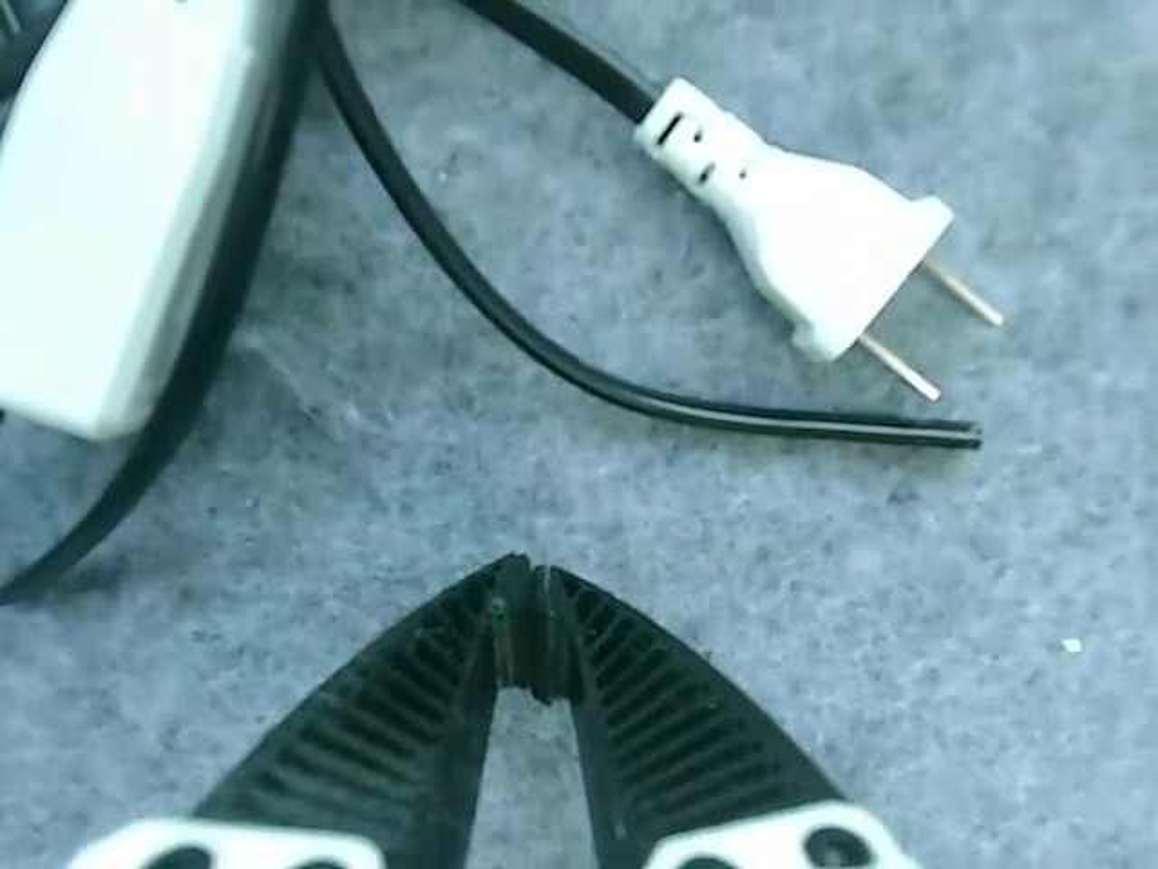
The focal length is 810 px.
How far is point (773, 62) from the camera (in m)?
0.124
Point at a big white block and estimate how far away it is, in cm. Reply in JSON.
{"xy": [107, 200], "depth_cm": 9.5}
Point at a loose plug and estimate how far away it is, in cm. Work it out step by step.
Pixel: (806, 227)
Endpoints: (781, 308), (847, 165)
Size in the image = √((847 - 781)² + (308 - 165)²) = 157 px
Actual size ≈ 2.2 cm
Depth = focal length × actual size / size in the image = 810 × 2.2 / 157 = 11.4 cm
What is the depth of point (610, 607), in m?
0.109
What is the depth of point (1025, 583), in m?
0.129
